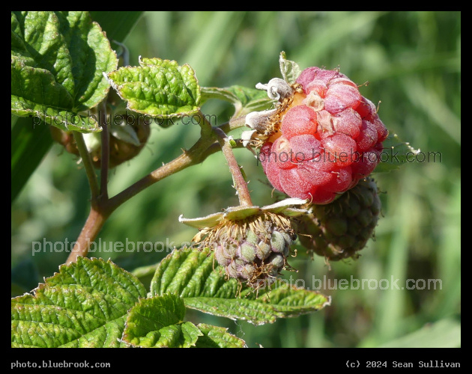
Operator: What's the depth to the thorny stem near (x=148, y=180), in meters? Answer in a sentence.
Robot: From the lens, the thorny stem near (x=148, y=180) is about 0.098 meters away.
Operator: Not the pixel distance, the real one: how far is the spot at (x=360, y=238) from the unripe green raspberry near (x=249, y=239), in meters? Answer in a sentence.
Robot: The straight-line distance between the spot at (x=360, y=238) and the unripe green raspberry near (x=249, y=239) is 0.023 meters.
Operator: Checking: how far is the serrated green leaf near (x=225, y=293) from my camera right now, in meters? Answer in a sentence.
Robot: The camera is separated from the serrated green leaf near (x=225, y=293) by 0.101 meters.
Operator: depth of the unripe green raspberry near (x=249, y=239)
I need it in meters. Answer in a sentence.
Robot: The unripe green raspberry near (x=249, y=239) sits 0.090 meters from the camera.
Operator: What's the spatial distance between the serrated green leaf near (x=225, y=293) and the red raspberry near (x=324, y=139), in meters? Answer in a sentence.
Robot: The actual distance between the serrated green leaf near (x=225, y=293) and the red raspberry near (x=324, y=139) is close to 0.026 meters.
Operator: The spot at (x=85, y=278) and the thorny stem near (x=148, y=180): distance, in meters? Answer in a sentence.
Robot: Between the spot at (x=85, y=278) and the thorny stem near (x=148, y=180), the distance is 0.015 meters.
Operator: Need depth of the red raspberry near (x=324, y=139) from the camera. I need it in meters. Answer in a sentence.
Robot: Along the camera's viewing axis, the red raspberry near (x=324, y=139) is 0.088 meters out.
